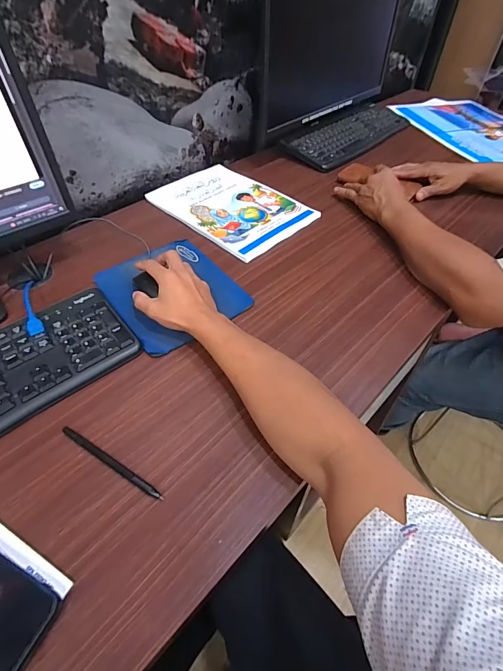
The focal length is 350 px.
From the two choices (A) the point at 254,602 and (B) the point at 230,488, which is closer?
(B) the point at 230,488

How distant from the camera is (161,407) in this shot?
42.6 centimetres

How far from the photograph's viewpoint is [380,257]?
613 mm

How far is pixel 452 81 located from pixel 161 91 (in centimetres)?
125.1

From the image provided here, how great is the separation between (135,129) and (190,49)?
18.7 cm

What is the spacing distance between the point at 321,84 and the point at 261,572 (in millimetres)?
1076

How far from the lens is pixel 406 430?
3.990 ft

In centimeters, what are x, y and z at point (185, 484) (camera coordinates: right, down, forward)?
(-6.7, 15.1, 36.9)

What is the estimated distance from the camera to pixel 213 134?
0.804 metres

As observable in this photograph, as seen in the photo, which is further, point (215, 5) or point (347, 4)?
point (347, 4)

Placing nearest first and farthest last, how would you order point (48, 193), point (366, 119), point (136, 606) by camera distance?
point (136, 606)
point (48, 193)
point (366, 119)

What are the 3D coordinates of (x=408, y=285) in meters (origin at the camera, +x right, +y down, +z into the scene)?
(0.255, -0.083, 0.563)

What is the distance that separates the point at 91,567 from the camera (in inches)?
12.84

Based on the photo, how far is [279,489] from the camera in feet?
1.198

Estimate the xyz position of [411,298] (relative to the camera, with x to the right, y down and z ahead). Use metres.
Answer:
(0.249, -0.058, 0.542)

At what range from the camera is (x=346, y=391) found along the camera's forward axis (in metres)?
0.435

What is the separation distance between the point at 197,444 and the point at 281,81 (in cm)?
86.5

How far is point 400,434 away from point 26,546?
1149 mm

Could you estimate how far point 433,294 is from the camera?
1.784 feet

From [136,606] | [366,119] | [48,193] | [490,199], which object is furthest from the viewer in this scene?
[366,119]

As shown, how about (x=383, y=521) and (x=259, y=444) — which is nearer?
(x=383, y=521)

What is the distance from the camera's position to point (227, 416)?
16.38 inches

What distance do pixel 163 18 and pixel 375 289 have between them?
0.599m
